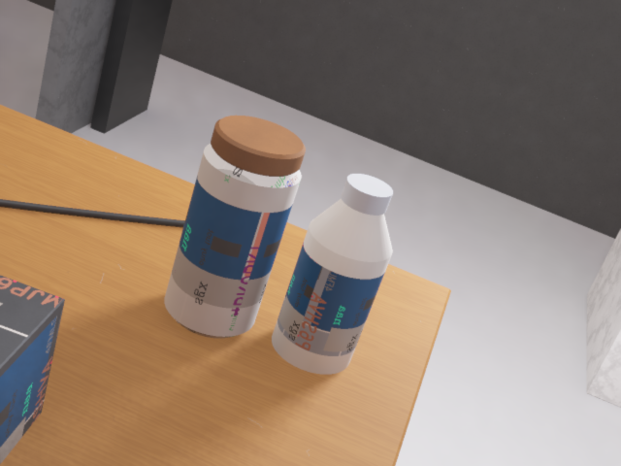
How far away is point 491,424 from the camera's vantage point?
177.6 centimetres

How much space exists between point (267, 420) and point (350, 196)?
0.472ft

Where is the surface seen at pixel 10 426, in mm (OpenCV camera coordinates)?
(-146, 94, 440)

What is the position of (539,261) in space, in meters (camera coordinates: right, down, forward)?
(0.644, 0.080, 2.545)

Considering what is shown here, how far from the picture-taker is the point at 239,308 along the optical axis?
0.582 meters

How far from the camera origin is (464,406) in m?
1.804

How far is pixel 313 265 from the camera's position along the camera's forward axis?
1.860 feet

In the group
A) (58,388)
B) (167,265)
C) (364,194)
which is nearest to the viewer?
(58,388)

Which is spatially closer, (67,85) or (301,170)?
(67,85)

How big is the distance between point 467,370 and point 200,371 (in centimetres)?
143.8

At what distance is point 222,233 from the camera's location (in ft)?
1.815

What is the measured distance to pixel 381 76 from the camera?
2.927 metres

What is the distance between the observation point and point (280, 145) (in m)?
0.550

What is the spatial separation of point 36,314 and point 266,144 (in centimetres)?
17.7

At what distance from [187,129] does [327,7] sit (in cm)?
65.0

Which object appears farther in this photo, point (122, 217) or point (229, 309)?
point (122, 217)

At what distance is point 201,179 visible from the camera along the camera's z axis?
55.5cm

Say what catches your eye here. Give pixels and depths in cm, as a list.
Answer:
- bottle [336, 279]: 56.2 cm
